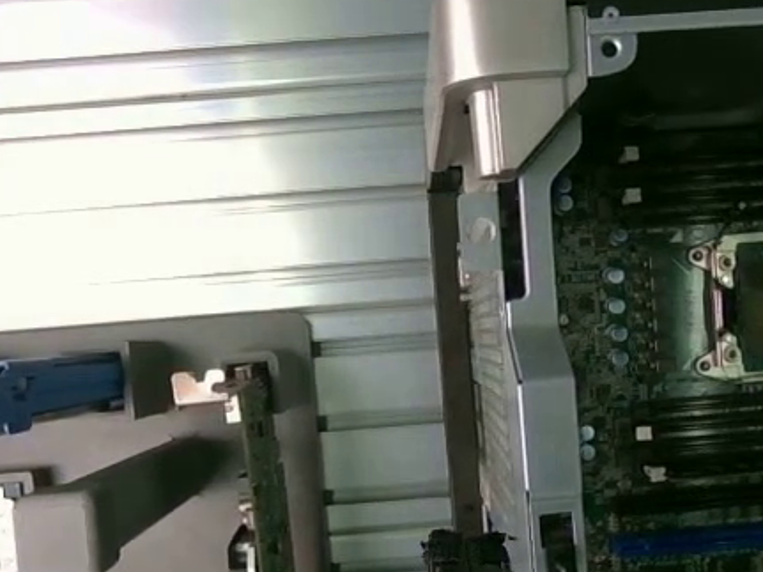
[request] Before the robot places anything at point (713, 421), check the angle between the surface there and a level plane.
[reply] about 4 degrees
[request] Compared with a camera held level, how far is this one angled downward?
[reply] about 85 degrees
